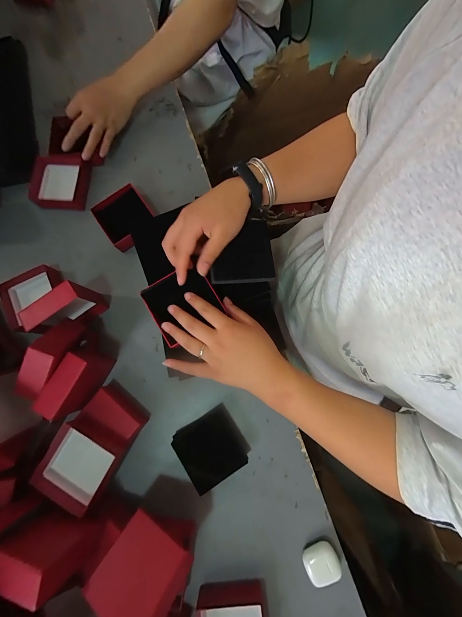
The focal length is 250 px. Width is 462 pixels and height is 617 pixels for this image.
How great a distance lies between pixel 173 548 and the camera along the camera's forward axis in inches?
11.29

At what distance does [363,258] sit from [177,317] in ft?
0.718

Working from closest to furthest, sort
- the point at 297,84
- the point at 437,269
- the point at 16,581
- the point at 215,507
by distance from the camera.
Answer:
the point at 437,269 < the point at 16,581 < the point at 215,507 < the point at 297,84

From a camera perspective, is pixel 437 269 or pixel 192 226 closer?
pixel 437 269

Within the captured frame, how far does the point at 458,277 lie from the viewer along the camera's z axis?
0.617 ft

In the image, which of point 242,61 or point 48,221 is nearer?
point 48,221

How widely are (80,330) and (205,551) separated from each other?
0.377 meters

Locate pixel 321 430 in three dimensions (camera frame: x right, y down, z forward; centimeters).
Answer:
(9.9, 13.3, 27.3)

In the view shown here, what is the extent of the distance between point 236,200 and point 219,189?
25 mm

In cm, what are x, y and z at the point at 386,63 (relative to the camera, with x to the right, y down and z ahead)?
(15.7, -24.7, 25.2)

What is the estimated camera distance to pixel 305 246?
0.424 meters

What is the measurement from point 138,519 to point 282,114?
1.138 metres

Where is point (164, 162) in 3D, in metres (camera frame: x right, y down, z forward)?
(-0.134, -0.293, 0.501)

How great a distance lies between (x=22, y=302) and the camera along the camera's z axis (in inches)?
18.40

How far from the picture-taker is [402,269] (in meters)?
0.215

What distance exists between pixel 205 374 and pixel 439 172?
0.923ft

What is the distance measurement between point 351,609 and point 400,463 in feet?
0.941

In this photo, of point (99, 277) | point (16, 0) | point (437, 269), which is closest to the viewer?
point (437, 269)

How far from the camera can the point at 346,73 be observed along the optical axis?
79.3 centimetres

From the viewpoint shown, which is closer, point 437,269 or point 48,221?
point 437,269

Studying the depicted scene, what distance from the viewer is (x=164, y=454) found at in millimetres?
399

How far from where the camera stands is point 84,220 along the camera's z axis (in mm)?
478

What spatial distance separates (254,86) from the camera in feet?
2.378
